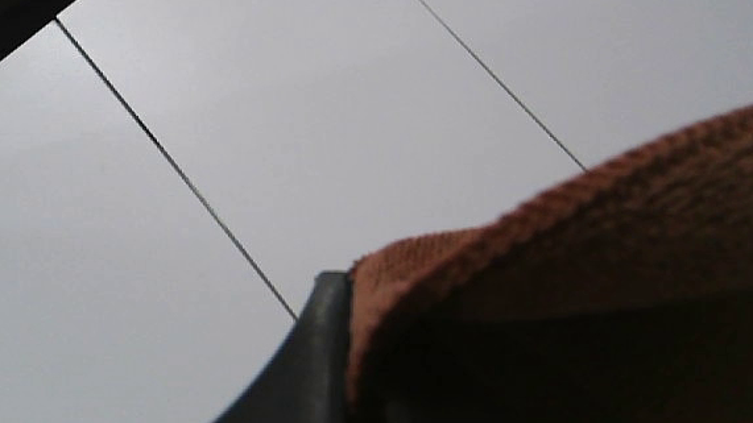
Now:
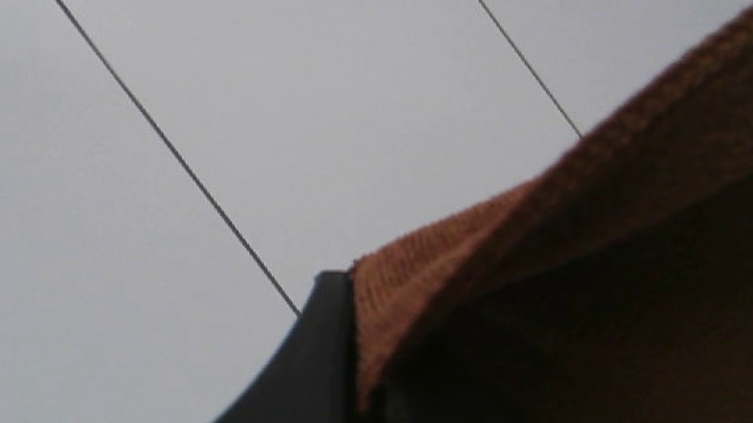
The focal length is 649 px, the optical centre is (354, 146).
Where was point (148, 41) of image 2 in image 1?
[283, 234]
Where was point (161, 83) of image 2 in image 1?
[297, 272]
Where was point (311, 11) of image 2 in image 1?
[424, 193]
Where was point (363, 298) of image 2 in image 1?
on the gripper
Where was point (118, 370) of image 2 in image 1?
out of view
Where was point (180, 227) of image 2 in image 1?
hidden
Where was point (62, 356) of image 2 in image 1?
out of view
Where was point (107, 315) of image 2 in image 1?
out of view
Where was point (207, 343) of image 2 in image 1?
out of view
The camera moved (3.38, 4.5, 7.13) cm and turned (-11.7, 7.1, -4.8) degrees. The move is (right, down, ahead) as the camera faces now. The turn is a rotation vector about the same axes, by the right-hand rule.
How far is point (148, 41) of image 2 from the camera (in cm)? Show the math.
Same point in image 1: (283, 234)
Lens distortion: small
Corrected for the turn = (283, 234) rotated by (11.7, -7.1, 4.8) degrees = (199, 92)
Shift in x = 199 - 148 = 51 px
Pixels from centre = 199 - 354 = -155 px
Depth = (focal length * move right - pixels from centre * move ahead) / shift = (649 * 3.38 - (-155) * 7.13) / 51 = (2193.62 - (-1105.15)) / 51 = 3298.77 / 51 = 64.7 cm
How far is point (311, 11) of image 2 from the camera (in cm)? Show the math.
Same point in image 1: (424, 193)
Lens distortion: small
Corrected for the turn = (424, 193) rotated by (11.7, -7.1, 4.8) degrees = (345, 62)
Shift in y = 62 - 11 = 51 px
Pixels from centre = 62 - 146 = -84 px
Depth = (focal length * move down - pixels from centre * move ahead) / shift = (649 * 4.5 - (-84) * 7.13) / 51 = (2920.5 - (-598.92)) / 51 = 3519.42 / 51 = 69.0 cm
